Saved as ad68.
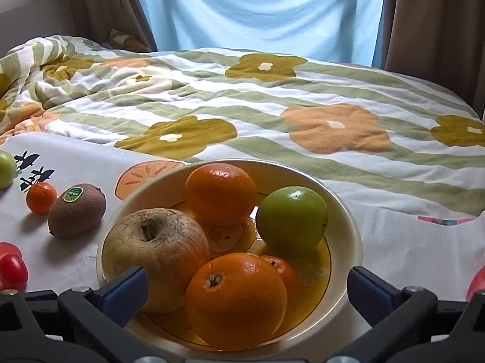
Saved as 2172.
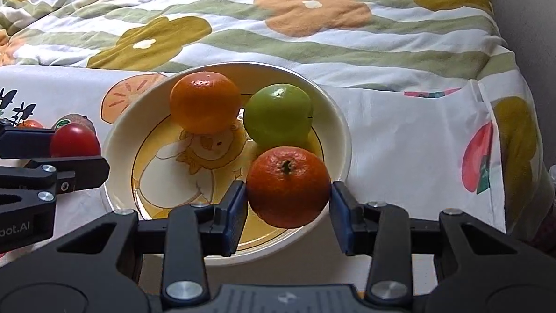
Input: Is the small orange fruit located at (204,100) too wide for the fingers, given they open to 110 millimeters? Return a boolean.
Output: False
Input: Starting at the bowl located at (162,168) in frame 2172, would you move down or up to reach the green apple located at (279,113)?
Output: Up
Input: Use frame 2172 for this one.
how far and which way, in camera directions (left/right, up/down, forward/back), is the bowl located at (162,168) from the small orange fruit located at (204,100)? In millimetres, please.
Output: 39 millimeters left, 57 millimeters down, 4 millimeters forward
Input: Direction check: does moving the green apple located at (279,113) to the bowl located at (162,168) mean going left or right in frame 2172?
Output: Left
